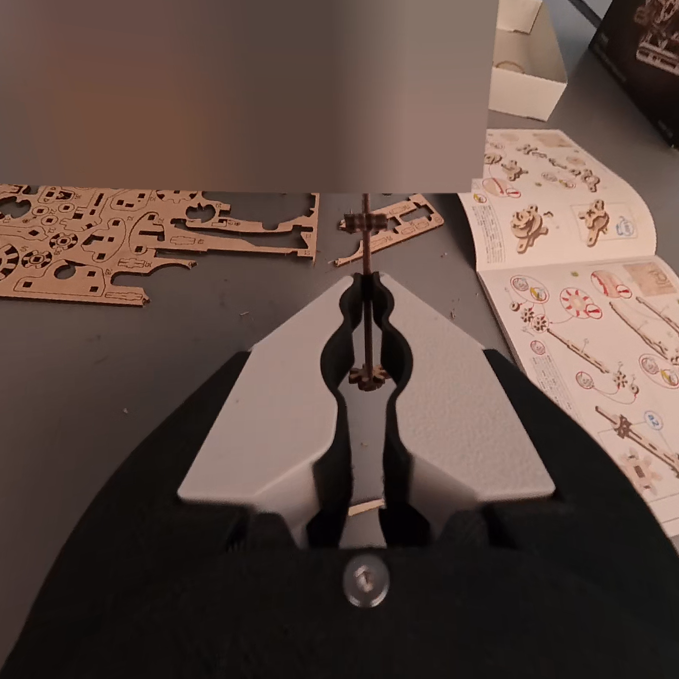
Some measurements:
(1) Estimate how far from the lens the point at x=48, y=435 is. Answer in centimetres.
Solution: 17.4 cm
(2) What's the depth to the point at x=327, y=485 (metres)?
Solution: 0.075 m
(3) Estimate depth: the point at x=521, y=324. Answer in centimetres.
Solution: 21.6 cm
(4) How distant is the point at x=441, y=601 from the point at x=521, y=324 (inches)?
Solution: 7.7 in
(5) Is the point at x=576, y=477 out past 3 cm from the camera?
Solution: yes
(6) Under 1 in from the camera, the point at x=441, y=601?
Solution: no
